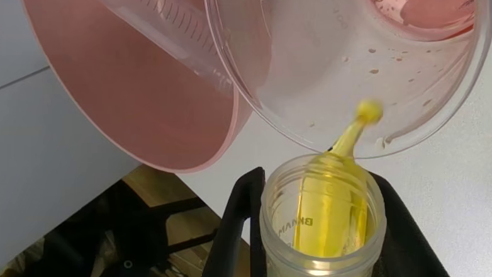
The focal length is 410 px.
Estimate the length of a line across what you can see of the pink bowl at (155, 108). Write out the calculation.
Actual size: about 14.1 cm
Edge pixels: (23, 4), (222, 152)
Size in pixels = sqrt((222 - 23)^2 + (152 - 4)^2) = 248 px
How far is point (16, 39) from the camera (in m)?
0.336
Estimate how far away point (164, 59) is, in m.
0.274
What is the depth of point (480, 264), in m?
0.258
